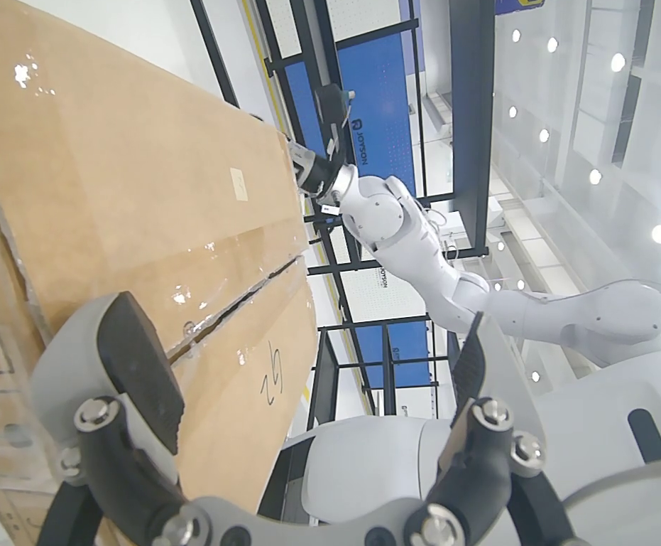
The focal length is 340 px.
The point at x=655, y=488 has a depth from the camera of 0.31 metres.
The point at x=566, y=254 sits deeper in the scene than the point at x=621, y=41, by 0.92 metres.
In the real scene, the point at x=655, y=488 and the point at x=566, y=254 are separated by 5.29 metres, point to point.
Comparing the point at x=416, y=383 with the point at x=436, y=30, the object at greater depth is the point at x=416, y=383.
